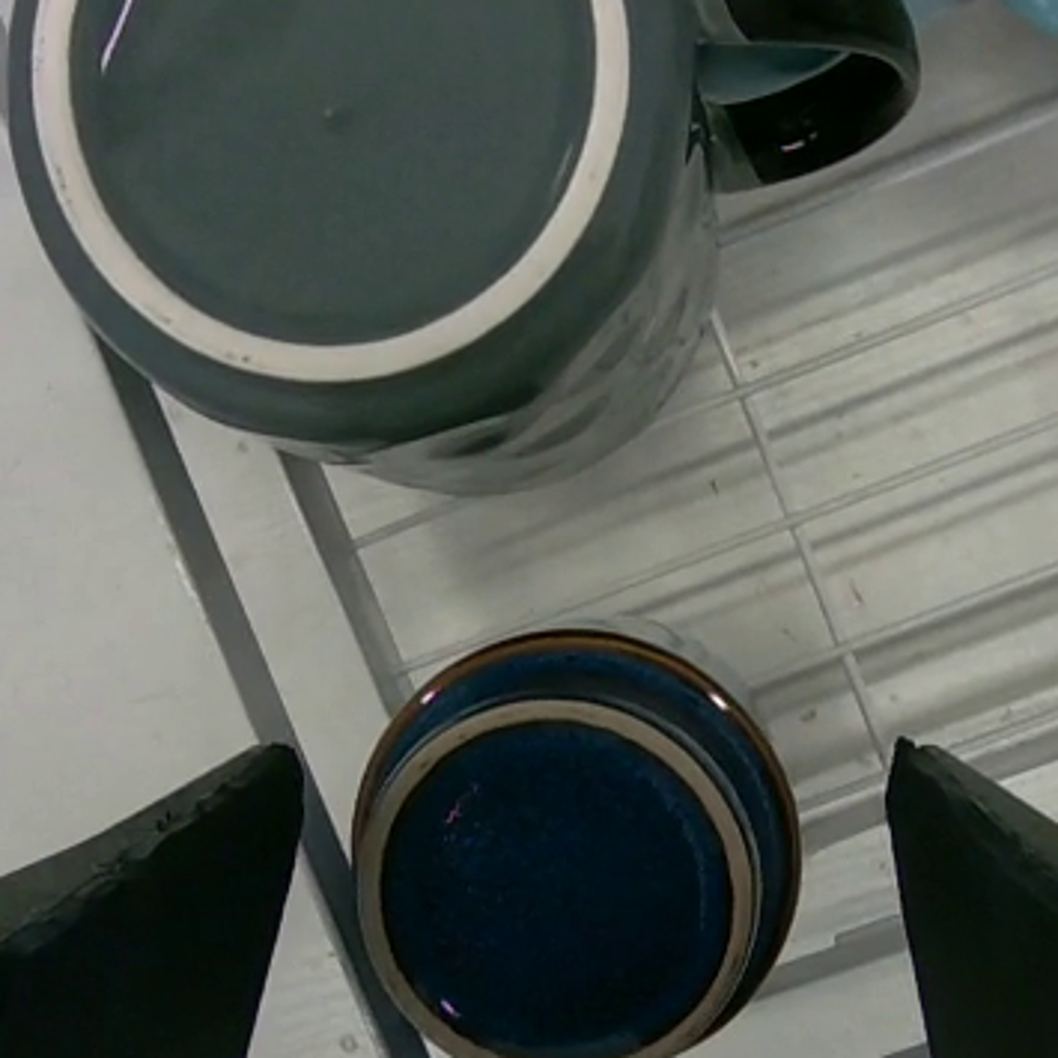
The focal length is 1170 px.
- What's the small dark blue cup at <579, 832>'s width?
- About 61 mm.
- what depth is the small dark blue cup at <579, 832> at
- About 146 mm.
